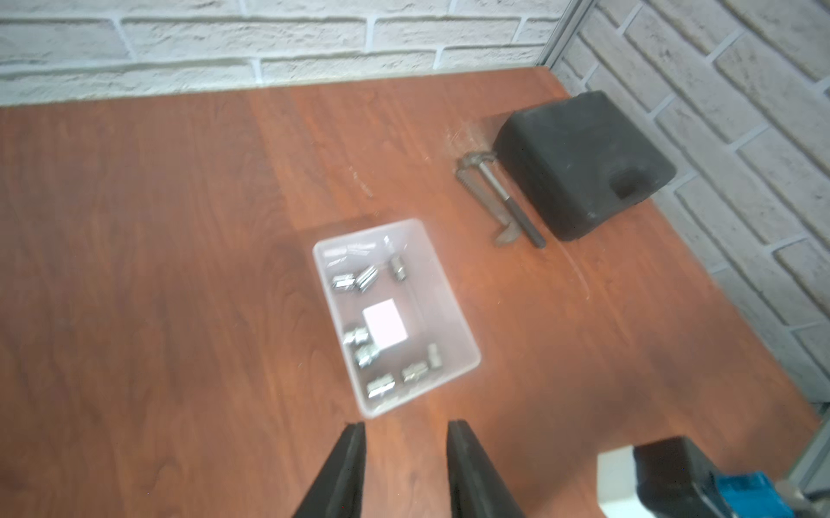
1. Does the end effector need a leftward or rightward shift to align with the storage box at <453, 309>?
right
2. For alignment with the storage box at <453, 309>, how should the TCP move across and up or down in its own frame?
right by 4.2cm, down by 7.2cm
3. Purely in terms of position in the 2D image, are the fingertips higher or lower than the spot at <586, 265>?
lower
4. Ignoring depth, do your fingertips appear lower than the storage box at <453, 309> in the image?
yes
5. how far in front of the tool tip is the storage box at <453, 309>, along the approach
16.6cm
